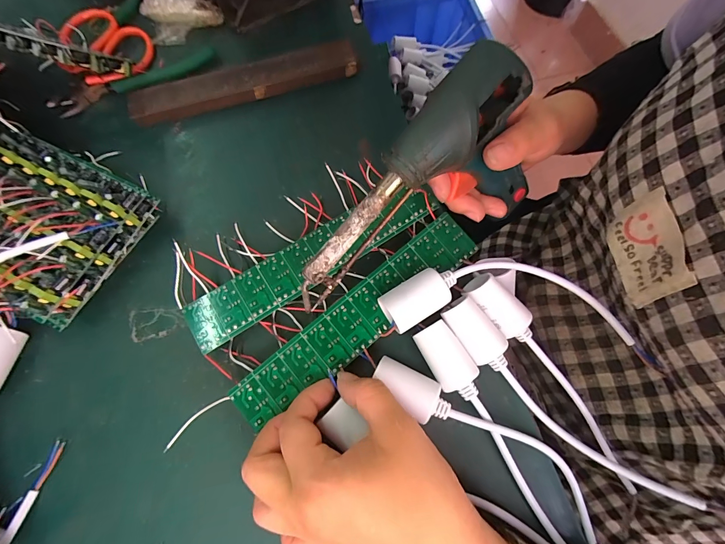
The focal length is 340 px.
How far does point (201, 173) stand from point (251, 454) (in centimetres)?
23.0

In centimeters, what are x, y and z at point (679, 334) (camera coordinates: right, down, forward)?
(15.7, 3.1, 17.1)

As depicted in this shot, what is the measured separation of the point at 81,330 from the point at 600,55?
1.897 m

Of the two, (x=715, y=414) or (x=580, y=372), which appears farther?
(x=580, y=372)

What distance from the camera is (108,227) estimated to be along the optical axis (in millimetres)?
241

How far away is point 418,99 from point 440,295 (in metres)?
0.616

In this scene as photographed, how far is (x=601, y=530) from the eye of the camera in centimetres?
31.5

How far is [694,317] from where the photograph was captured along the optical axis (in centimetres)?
16.5

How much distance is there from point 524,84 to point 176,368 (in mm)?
286

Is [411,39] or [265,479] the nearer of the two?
[265,479]

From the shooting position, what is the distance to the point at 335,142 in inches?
11.94

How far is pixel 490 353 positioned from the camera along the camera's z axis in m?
0.223

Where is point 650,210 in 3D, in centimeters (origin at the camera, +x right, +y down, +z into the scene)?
(16.2, -3.5, 19.4)

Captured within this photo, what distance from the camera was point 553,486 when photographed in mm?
222

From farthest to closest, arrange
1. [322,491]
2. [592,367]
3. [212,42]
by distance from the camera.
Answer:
[212,42], [592,367], [322,491]

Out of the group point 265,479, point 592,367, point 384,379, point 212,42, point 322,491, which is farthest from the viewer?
point 212,42

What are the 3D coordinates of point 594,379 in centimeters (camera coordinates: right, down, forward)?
(16.9, 7.8, 25.2)

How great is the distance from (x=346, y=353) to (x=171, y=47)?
349mm

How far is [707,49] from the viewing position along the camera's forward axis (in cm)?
19.9

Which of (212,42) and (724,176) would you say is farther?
(212,42)

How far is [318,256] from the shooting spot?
0.209 metres

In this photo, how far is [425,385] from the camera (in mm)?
220

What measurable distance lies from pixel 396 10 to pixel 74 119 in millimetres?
798
